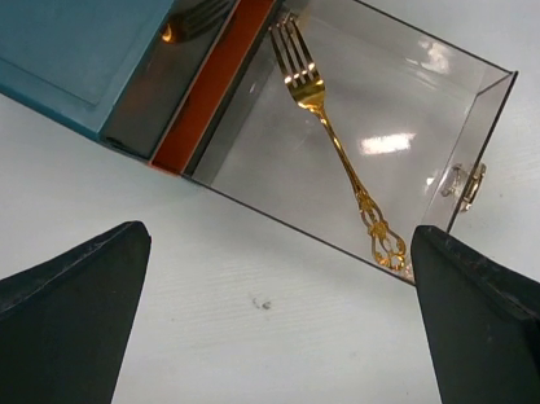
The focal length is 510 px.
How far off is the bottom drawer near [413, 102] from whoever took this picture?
471 mm

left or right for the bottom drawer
Right

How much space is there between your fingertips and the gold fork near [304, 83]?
225 mm

